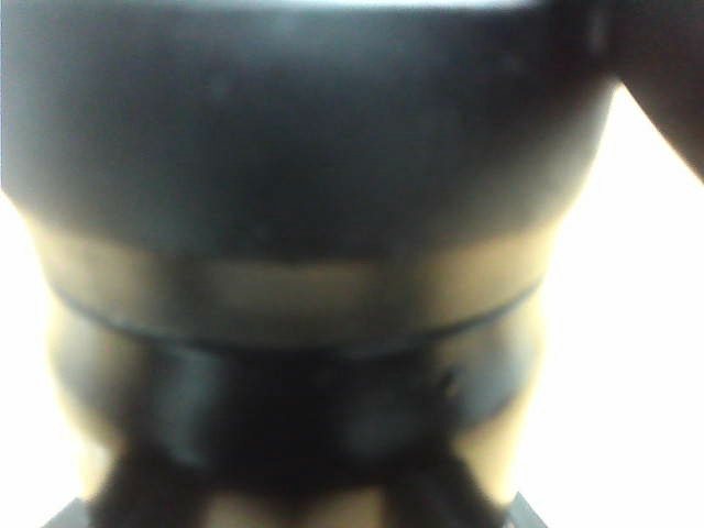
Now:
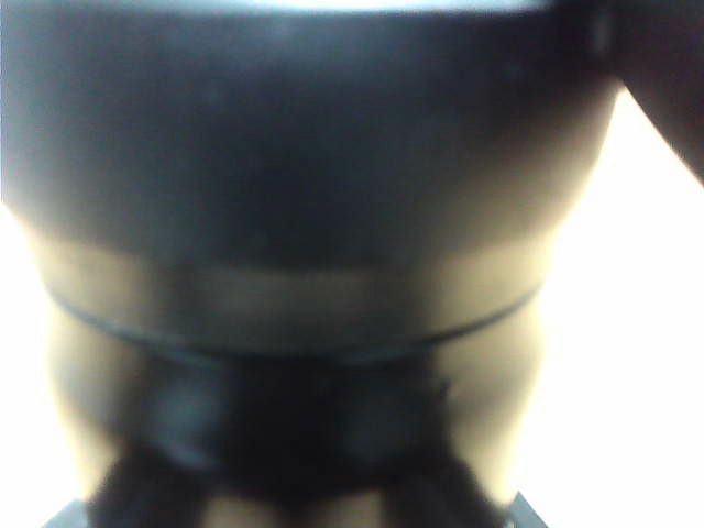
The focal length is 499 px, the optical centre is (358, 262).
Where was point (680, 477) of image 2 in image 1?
out of view
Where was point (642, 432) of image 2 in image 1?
out of view
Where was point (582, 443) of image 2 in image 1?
out of view
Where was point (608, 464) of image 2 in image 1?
out of view
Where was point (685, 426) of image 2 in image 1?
out of view
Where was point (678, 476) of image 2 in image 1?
out of view
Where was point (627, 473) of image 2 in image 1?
out of view
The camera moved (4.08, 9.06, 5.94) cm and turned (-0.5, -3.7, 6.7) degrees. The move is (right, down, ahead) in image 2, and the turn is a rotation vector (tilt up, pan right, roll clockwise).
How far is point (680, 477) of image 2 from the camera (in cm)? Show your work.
Same point in image 1: out of view, so can't triangulate
Depth by eye ≈ 23.6 cm
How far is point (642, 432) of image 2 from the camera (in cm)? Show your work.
Same point in image 1: out of view, so can't triangulate
Depth by eye ≈ 25.8 cm
